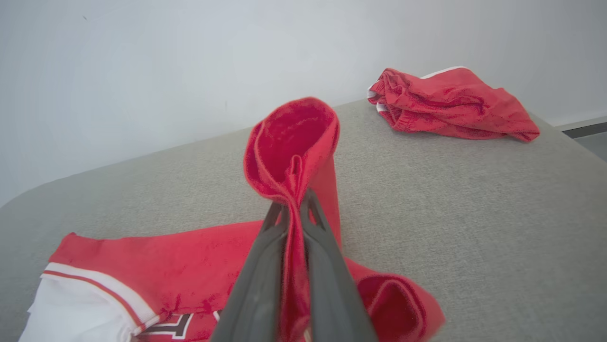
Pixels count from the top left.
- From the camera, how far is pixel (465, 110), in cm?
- 25.5 cm
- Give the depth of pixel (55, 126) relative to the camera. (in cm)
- 56.9 cm
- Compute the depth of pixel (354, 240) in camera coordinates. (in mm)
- 205 mm
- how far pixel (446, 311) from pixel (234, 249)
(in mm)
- 179 mm
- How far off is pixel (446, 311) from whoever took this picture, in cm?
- 15.6 cm
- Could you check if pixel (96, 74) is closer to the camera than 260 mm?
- no
